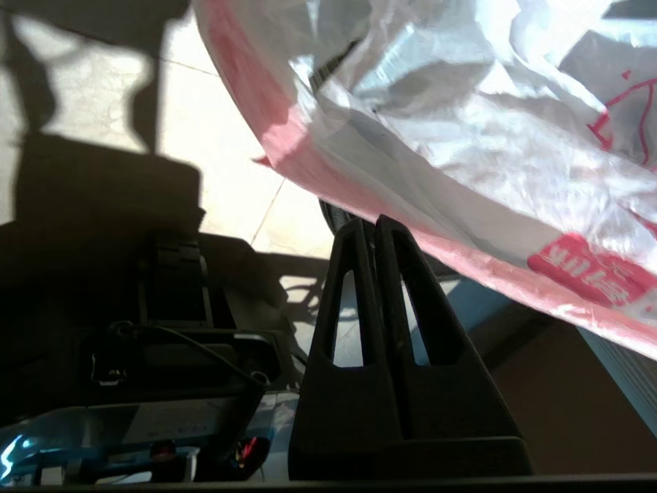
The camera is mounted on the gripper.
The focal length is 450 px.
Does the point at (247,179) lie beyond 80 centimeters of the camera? no
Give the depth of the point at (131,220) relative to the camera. 55.3 centimeters
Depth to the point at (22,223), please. 51.2 centimeters
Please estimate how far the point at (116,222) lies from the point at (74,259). 8.0 centimeters
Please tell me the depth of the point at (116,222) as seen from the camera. 54.9 centimeters
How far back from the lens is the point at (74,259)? 56.9 centimeters
